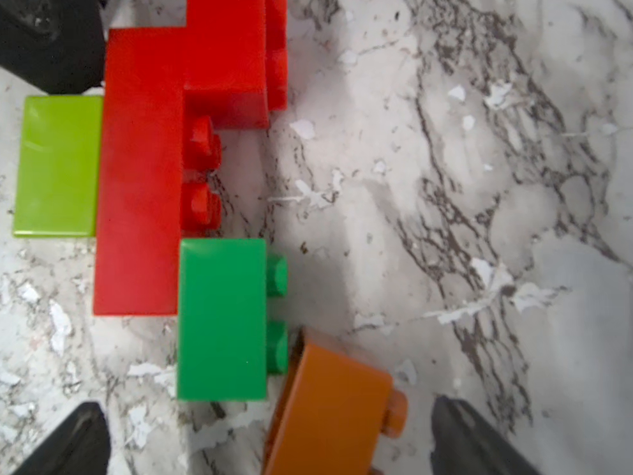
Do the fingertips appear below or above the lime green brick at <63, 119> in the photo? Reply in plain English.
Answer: The fingertips appear below the lime green brick at <63, 119> in the photo.
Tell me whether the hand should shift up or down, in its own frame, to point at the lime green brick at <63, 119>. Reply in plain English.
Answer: In the end effector's frame, the vertical direction toward the lime green brick at <63, 119> is up.
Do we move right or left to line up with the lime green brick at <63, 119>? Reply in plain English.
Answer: To reach the lime green brick at <63, 119>, the hand has to go left.
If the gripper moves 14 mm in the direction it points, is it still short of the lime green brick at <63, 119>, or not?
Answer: Yes
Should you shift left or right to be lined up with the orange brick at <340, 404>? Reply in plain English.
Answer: Measured against the claw, the orange brick at <340, 404> lies right.
